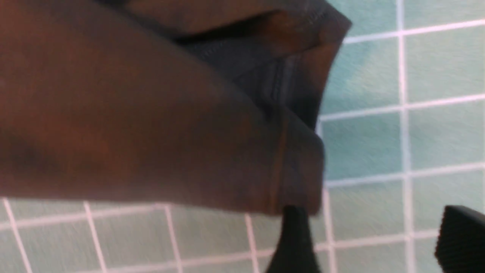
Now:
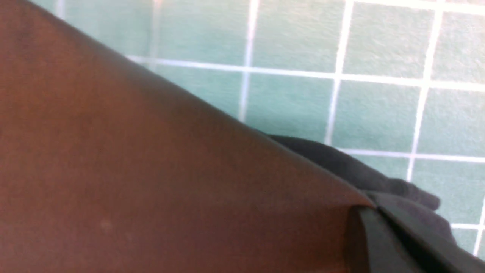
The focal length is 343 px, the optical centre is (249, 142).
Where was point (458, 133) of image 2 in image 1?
out of view
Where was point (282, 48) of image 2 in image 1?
out of view
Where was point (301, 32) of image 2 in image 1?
out of view
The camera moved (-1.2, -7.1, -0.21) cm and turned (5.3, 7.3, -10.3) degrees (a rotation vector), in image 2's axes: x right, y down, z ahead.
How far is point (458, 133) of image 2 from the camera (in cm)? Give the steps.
Same point in image 1: out of view, so can't triangulate
Depth ≈ 17.9 cm
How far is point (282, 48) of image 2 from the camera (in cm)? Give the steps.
Same point in image 1: out of view, so can't triangulate
Depth ≈ 16.8 cm
